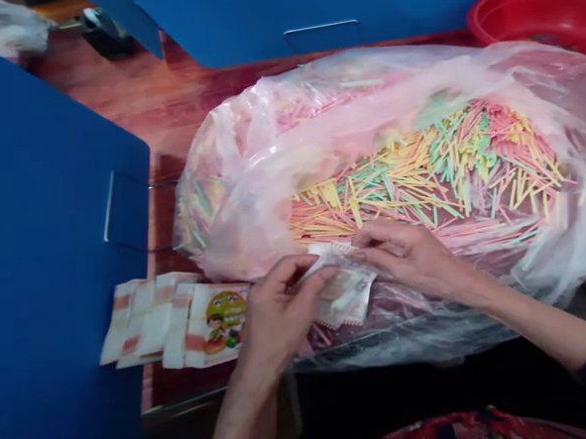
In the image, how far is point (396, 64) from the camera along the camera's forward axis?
0.406 meters

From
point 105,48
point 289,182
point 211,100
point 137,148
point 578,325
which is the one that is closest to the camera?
point 578,325

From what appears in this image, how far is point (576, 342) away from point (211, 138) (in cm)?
50.7

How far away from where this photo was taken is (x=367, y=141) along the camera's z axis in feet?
1.321

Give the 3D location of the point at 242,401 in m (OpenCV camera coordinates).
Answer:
(-0.033, 0.186, 0.296)

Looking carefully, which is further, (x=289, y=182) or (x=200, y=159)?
(x=200, y=159)

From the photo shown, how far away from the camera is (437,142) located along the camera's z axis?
406mm

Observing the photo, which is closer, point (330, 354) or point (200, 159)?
point (330, 354)

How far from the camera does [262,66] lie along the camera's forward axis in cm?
66.8

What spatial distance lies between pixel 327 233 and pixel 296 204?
0.068 meters

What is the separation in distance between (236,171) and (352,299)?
0.251 meters

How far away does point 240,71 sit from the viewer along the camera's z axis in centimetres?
67.7

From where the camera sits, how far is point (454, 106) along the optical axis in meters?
0.383

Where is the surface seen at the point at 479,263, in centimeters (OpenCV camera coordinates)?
(22.7, 7.6, 35.2)

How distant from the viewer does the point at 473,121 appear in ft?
1.256

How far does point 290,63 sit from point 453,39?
36.0 cm

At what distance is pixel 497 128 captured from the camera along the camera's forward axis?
1.230ft

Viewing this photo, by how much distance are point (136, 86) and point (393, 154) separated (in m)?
0.669

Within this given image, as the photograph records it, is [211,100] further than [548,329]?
Yes

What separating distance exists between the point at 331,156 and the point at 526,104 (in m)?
0.300

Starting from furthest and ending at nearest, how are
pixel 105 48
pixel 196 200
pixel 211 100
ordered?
pixel 105 48 > pixel 211 100 > pixel 196 200

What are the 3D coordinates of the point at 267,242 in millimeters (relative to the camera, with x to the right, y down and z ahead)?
(-25, 33, 390)

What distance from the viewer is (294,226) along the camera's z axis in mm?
435
